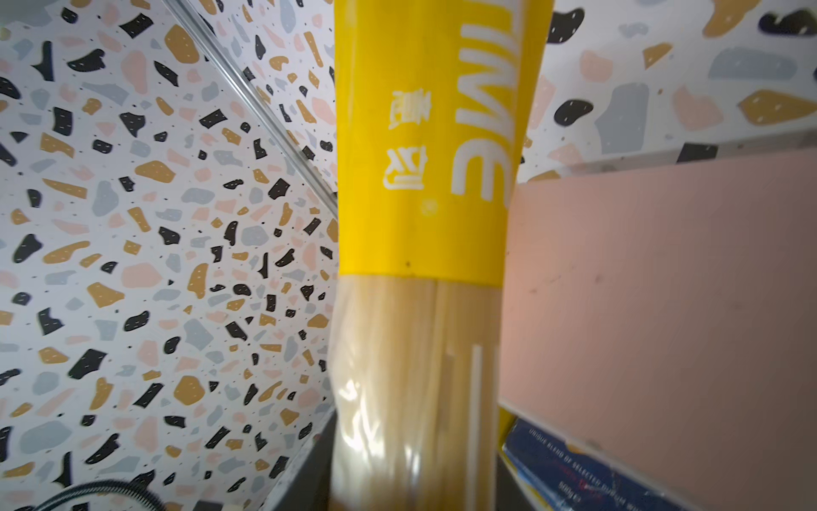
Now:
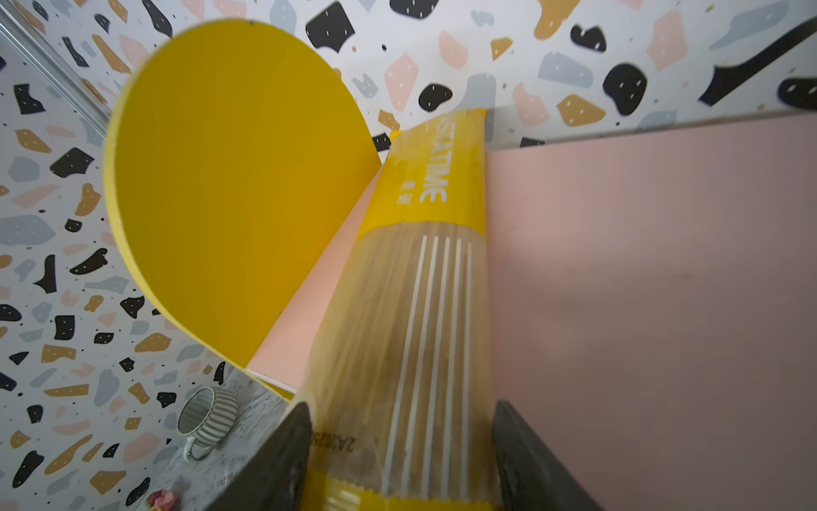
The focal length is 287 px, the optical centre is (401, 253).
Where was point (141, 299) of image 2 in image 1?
[311, 287]
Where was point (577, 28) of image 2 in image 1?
[769, 17]
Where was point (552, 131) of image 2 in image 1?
[730, 133]
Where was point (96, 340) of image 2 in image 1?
[286, 314]
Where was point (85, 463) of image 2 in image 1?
[278, 400]
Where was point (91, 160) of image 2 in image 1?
[288, 185]
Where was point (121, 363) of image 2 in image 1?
[299, 333]
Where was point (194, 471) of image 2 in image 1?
hidden
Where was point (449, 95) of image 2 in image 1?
[590, 108]
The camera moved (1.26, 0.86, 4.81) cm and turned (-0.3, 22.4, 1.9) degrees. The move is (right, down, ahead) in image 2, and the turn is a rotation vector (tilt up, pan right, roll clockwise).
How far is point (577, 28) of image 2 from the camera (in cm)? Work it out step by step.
In image 1: (769, 17)
Lens distortion: small, but non-square pixels can throw off triangulation
Depth by eye ~ 23.3 cm
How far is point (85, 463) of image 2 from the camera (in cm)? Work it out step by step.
In image 1: (278, 400)
Lens distortion: small, but non-square pixels can throw off triangulation
Depth by eye ~ 55.3 cm
